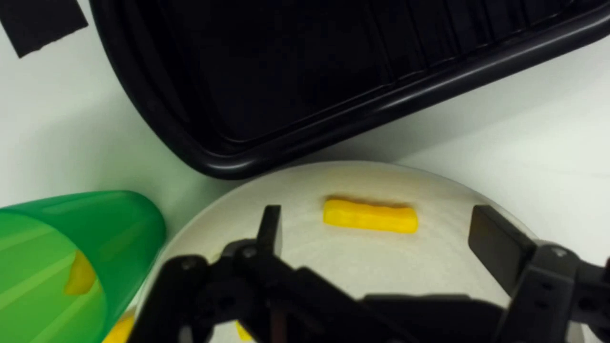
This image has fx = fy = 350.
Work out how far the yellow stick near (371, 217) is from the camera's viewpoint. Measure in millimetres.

~198 millimetres

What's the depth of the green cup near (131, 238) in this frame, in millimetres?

~179 millimetres

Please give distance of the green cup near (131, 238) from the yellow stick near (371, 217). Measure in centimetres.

~12.8 centimetres

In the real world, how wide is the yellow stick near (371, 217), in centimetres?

~1.4 centimetres

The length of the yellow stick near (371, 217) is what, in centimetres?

~5.3 centimetres

